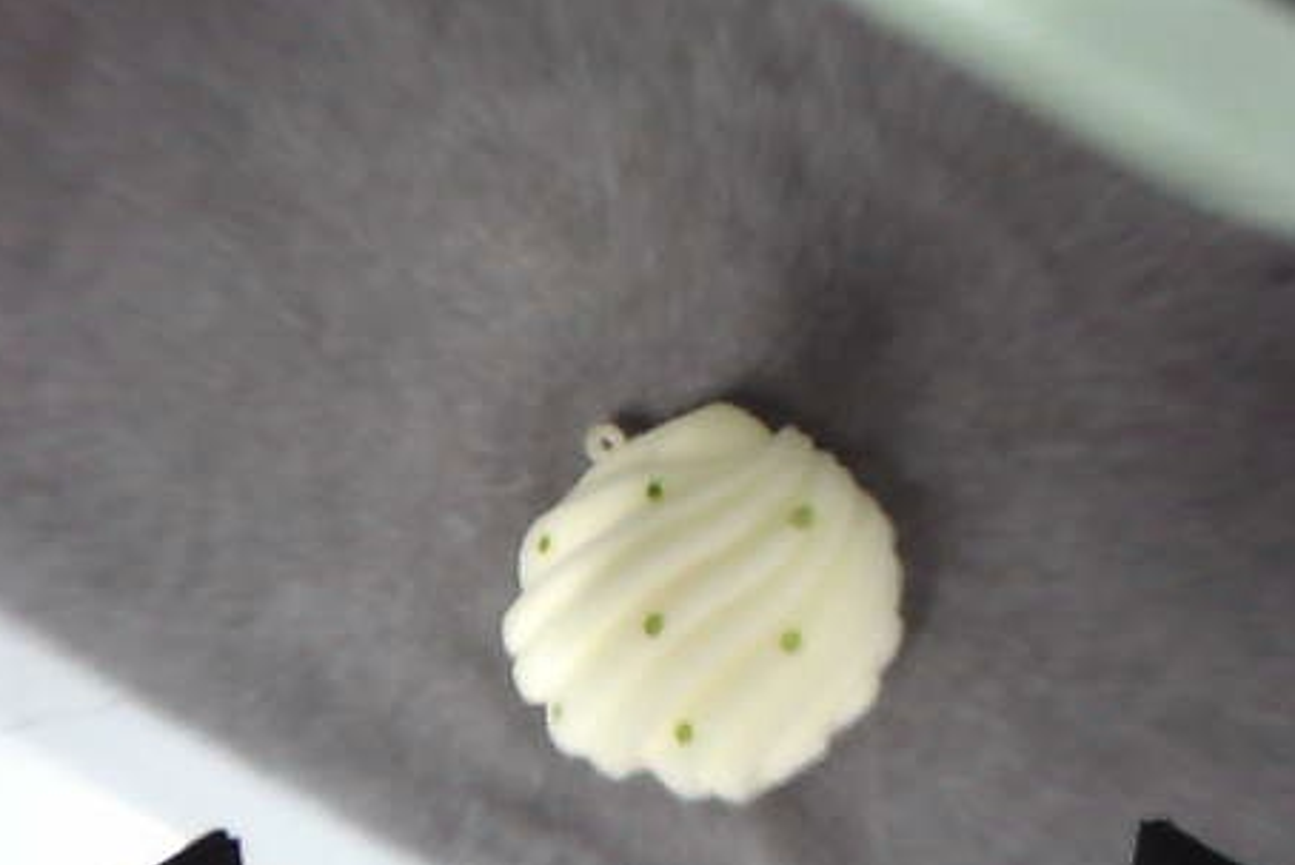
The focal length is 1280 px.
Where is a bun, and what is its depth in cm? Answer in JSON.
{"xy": [708, 595], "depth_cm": 17.1}
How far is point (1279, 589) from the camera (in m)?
0.194
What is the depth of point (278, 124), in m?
0.197
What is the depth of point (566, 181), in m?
0.194
